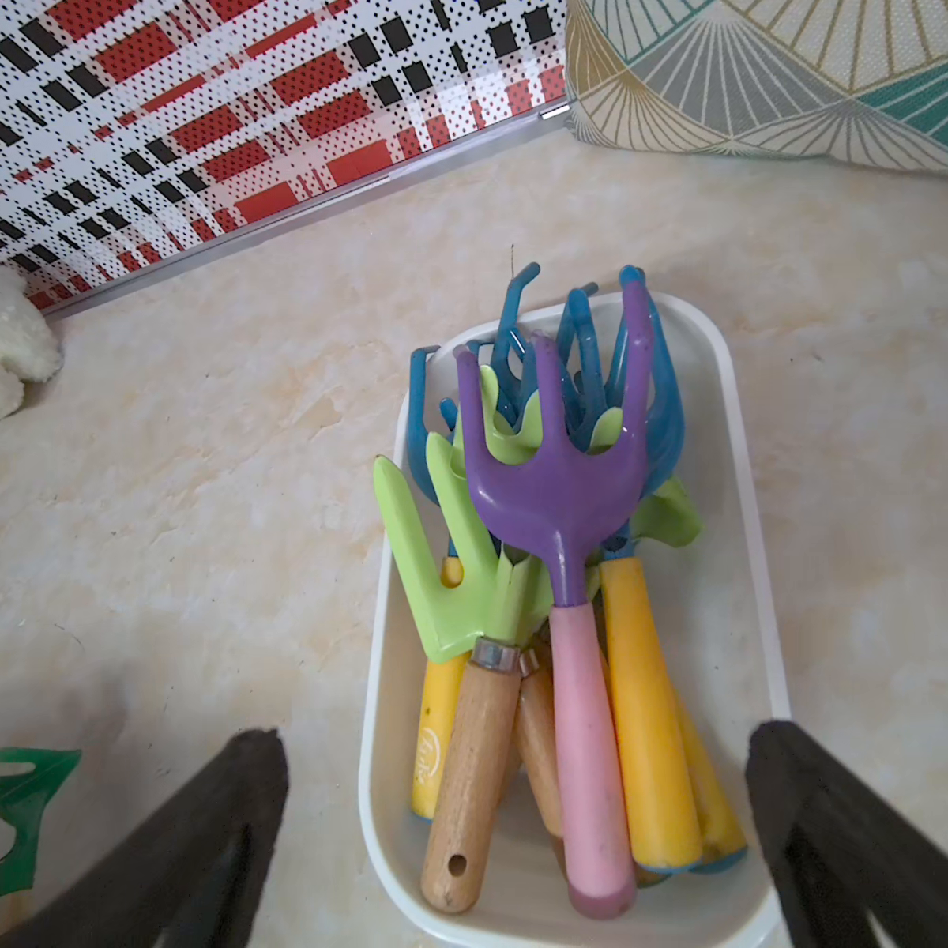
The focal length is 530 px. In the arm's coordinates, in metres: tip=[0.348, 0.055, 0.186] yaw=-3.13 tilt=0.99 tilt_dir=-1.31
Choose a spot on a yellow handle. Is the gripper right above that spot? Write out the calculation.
Yellow handle: at (645, 702)
Where the gripper would land: (624, 768)
Offset right in the image ≈ 0.009 m
Offset up in the image ≈ 0.021 m
Image right, in the arm's axes = (cos(yaw), sin(yaw)) = (cos(-3.13), sin(-3.13)) = (-1.000, -0.012)
Image up, in the arm's axes = (-sin(yaw), cos(yaw)) = (0.012, -1.000)
Move = offset right · image right + offset up · image up = 0.009 · (-1.000, -0.012) + 0.021 · (0.012, -1.000) = (-0.009, -0.021) m
New position = tip + move = (0.348, 0.055) + (-0.009, -0.021) = (0.339, 0.034) m
Distance to move = √((-0.009)² + (-0.021)²) = 0.023 m
Lined up (within 0.02 m)? 0.023 ≥ 0.02, so no
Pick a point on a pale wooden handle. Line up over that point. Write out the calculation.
Pale wooden handle: at (487, 696)
Where the gripper would land: (624, 768)
Offset right in the image ≈ -0.048 m
Offset up in the image ≈ 0.023 m
Image right, in the arm's axes = (cos(yaw), sin(yaw)) = (cos(-3.13), sin(-3.13)) = (-1.000, -0.012)
Image up, in the arm's axes = (-sin(yaw), cos(yaw)) = (0.012, -1.000)
Move = offset right · image right + offset up · image up = -0.048 · (-1.000, -0.012) + 0.023 · (0.012, -1.000) = (0.048, -0.022) m
New position = tip + move = (0.348, 0.055) + (0.048, -0.022) = (0.396, 0.033) m
Distance to move = √(0.048² + (-0.022)²) = 0.053 m
Already lined up (within 0.02 m)? 0.053 ≥ 0.02, so no
